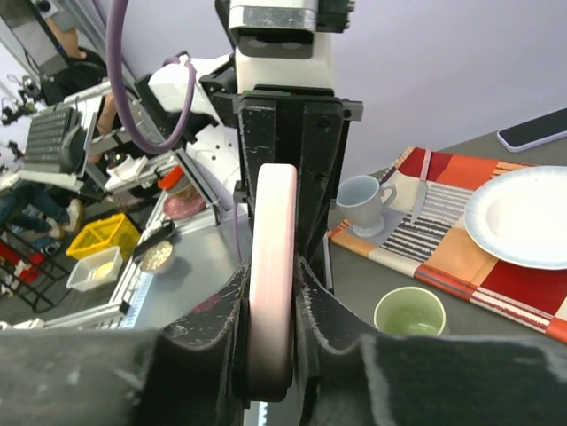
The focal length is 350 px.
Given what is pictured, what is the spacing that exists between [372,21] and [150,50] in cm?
46.0

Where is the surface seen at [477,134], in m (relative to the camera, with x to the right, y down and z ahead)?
(0.446, -0.187, 0.792)

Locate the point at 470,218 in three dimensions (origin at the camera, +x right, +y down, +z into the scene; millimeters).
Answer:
(303, 5, 558)

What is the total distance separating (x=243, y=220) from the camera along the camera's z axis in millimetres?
904

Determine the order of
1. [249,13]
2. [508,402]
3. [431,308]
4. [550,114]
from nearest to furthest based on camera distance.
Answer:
[508,402] → [249,13] → [431,308] → [550,114]

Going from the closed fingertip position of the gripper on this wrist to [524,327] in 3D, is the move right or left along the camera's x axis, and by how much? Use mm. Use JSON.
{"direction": "right", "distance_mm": 317}

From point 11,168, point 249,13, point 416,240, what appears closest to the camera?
point 249,13

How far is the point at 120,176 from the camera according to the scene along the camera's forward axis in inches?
56.69

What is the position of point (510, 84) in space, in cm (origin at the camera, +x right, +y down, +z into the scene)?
(47.8, -27.5, 72.1)

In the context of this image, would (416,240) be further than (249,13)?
Yes

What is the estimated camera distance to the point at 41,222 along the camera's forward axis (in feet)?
10.44

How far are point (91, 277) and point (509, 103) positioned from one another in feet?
8.90

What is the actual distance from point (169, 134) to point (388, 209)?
438 millimetres

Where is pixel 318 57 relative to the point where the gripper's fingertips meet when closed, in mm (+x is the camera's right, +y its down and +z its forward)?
(23, -108, 42)

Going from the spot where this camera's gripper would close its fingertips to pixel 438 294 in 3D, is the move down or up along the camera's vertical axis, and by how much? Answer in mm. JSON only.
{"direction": "down", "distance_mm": 100}

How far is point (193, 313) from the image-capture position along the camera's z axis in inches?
3.31

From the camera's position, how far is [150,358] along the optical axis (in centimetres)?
3.2

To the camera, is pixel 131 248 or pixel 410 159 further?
pixel 131 248

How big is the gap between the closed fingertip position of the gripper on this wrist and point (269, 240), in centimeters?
4.5

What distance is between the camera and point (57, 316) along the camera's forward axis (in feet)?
8.53

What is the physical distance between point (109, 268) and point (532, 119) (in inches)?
103.09

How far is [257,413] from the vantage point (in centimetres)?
6.7

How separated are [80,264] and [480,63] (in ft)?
9.19

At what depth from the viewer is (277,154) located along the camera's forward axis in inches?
8.70

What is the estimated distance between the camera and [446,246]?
0.58 m

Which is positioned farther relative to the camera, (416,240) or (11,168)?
(11,168)

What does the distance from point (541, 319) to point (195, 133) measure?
0.55m
